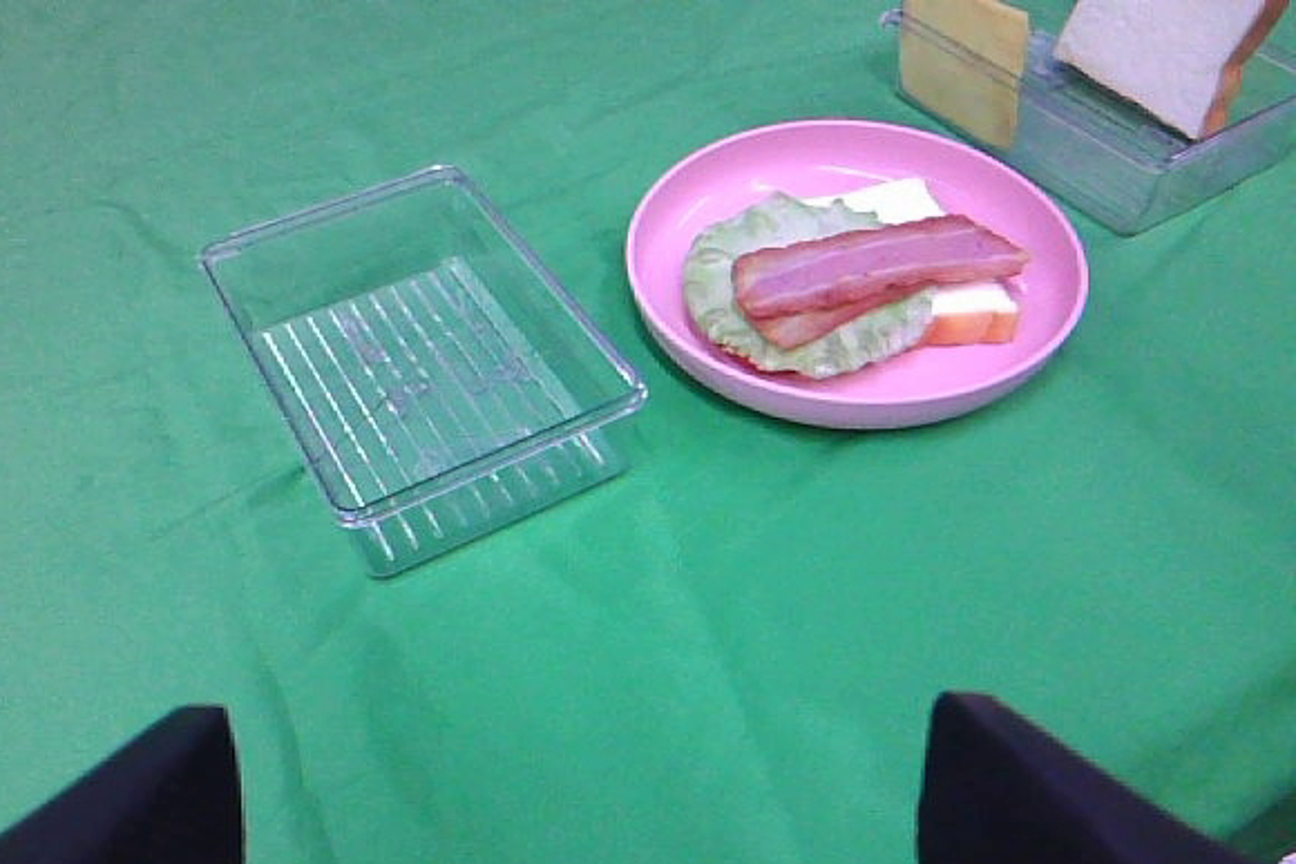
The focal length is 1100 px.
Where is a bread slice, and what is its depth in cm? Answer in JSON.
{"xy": [1174, 56], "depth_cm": 60.1}
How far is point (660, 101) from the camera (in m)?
0.67
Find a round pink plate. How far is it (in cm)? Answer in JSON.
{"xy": [812, 157], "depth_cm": 58.6}
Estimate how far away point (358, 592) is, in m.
0.44
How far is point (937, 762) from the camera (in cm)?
11.6
